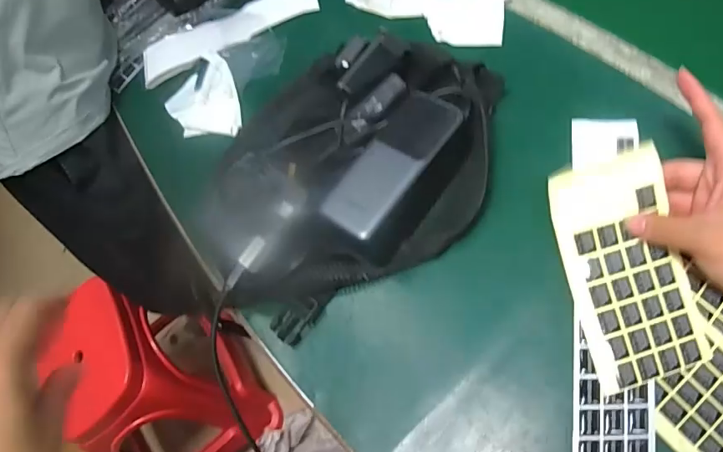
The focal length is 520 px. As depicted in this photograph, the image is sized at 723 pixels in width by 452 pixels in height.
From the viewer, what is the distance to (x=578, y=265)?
1.116ft

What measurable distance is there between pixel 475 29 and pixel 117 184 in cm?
46.0

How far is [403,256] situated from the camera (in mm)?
402

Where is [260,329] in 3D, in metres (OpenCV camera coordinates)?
(-0.086, 0.084, 0.416)

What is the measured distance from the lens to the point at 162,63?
62.3cm

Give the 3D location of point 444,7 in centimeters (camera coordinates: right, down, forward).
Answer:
(7.9, -23.4, 51.5)

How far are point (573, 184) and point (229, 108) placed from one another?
1.220 feet

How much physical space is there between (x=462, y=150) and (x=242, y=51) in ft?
1.061

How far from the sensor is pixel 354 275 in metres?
0.402

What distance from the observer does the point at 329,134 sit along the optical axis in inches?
17.75

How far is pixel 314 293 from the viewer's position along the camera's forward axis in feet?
1.334

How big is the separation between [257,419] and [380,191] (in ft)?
2.936

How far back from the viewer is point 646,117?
0.383m

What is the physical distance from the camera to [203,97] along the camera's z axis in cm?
57.3

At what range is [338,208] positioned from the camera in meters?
0.381

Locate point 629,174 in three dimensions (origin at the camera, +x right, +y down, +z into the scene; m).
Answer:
(0.205, -0.041, 0.359)
